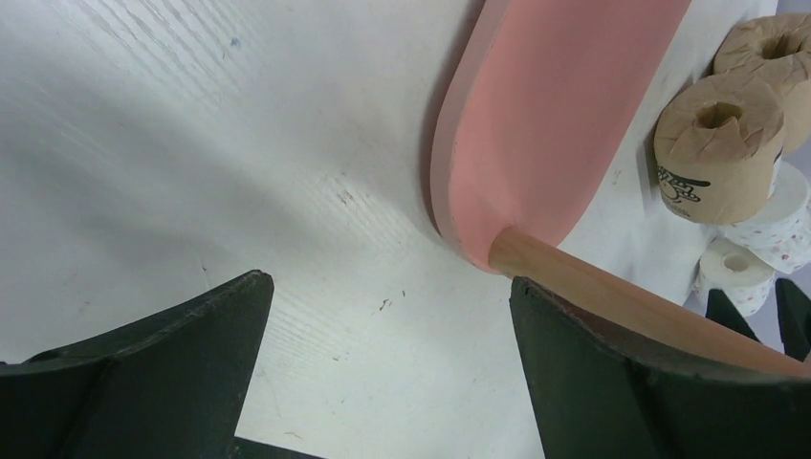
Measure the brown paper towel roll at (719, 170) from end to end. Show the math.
True size ≈ 15.1 cm
Opposite edges: (719, 75), (719, 224)
Size in the image = 224 - 75 = 149 px
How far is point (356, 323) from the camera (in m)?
0.26
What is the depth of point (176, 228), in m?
0.17
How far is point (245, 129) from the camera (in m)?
0.17
